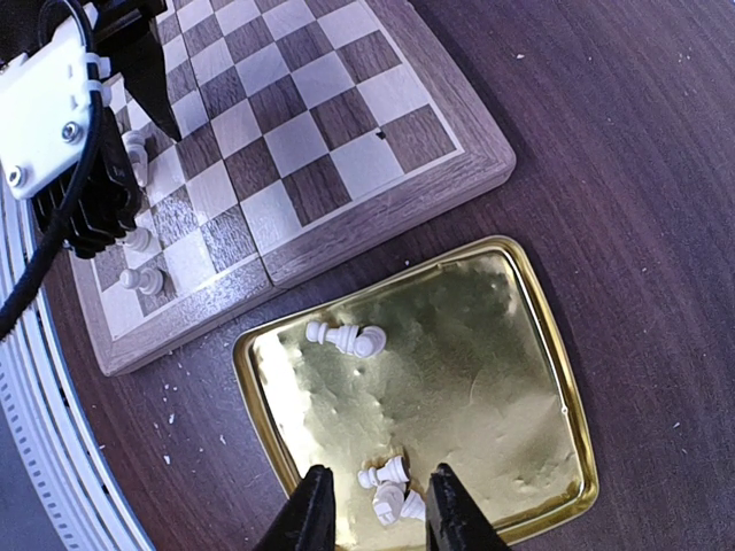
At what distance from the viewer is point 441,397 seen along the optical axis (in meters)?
0.207

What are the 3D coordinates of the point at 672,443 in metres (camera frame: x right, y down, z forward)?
(0.197, 0.113, 0.187)

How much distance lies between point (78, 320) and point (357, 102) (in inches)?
10.31

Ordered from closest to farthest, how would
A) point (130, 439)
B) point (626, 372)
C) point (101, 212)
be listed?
point (101, 212) → point (626, 372) → point (130, 439)

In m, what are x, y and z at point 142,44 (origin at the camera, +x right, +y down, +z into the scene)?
(-0.097, -0.096, 0.125)

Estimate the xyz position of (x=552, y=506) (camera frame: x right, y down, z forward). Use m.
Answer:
(0.109, 0.143, 0.191)

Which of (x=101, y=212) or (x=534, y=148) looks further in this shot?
(x=534, y=148)

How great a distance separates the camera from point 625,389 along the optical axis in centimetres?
19.6

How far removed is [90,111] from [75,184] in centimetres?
2.3

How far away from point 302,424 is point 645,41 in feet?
1.196

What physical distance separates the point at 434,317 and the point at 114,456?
262mm

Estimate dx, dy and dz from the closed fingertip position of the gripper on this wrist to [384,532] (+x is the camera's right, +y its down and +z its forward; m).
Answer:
(0.005, 0.104, 0.111)

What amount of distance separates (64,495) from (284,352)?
0.269m

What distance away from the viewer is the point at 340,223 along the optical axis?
19.6 cm

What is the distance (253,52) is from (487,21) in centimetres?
16.1

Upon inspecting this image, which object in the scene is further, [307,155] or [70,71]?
[307,155]

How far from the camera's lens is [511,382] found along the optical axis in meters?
0.203

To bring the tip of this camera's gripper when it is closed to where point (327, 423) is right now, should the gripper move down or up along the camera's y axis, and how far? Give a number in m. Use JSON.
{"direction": "down", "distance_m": 0.032}

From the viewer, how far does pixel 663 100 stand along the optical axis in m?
0.206

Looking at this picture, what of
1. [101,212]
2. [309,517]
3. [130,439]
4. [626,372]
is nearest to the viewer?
[309,517]

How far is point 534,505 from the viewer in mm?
194

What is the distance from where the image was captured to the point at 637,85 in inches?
8.25

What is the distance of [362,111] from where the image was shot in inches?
7.84

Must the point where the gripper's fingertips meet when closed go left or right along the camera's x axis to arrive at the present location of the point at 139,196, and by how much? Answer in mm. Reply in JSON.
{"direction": "left", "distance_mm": 76}

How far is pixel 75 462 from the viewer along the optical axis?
0.234m

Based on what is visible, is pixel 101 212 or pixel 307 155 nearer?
pixel 101 212

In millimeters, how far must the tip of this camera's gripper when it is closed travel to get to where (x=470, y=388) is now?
125
